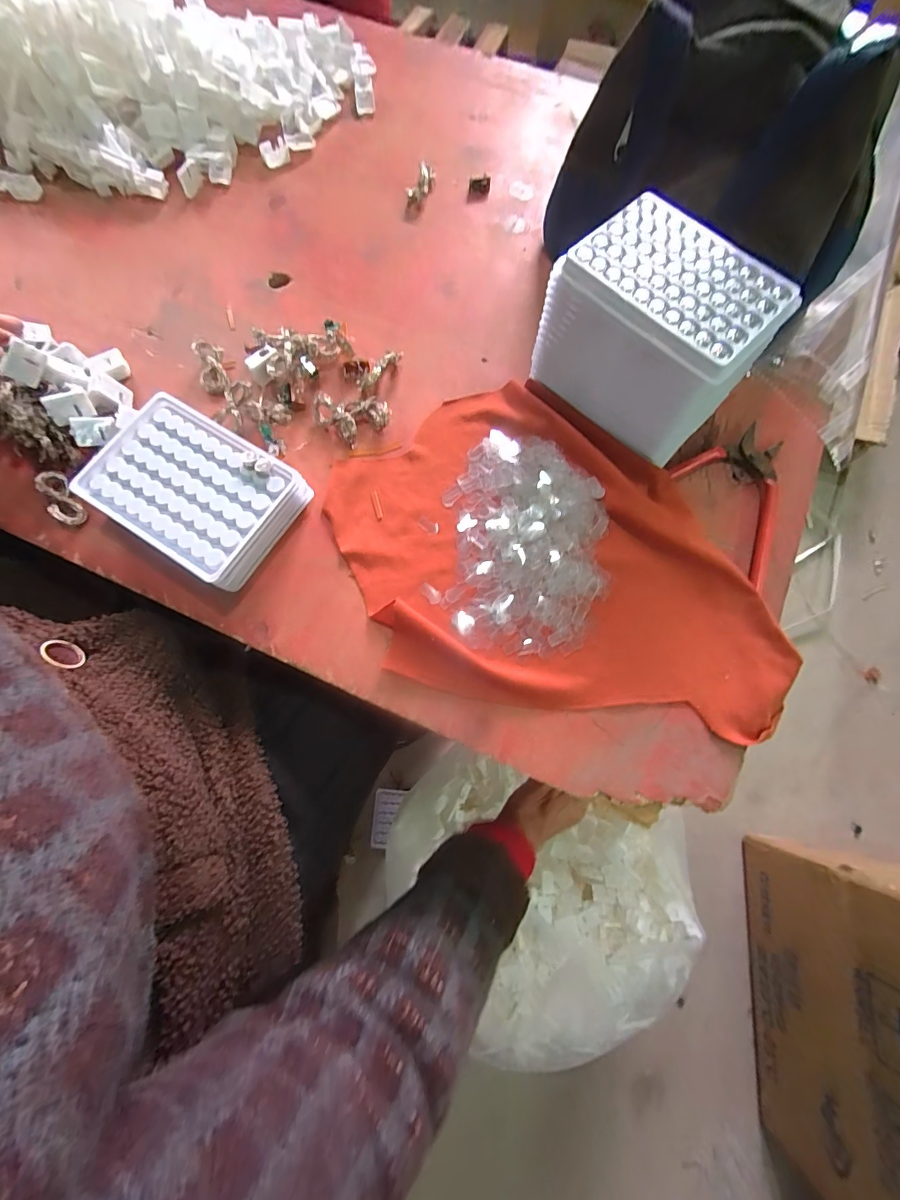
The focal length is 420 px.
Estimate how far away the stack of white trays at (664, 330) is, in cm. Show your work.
Edges: (714, 231), (582, 415)
True size ~ 16.6 cm
Size in pixels = sqrt((714 - 582)**2 + (415 - 231)**2) = 226 px
Depth = focal length * true size / size in pixels = 420 * 16.6 / 226 = 30.8 cm
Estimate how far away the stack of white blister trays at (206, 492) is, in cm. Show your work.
Edges: (111, 437), (274, 546)
True size ~ 14.2 cm
Size in pixels = sqrt((274 - 111)**2 + (546 - 437)**2) = 196 px
Depth = focal length * true size / size in pixels = 420 * 14.2 / 196 = 30.4 cm
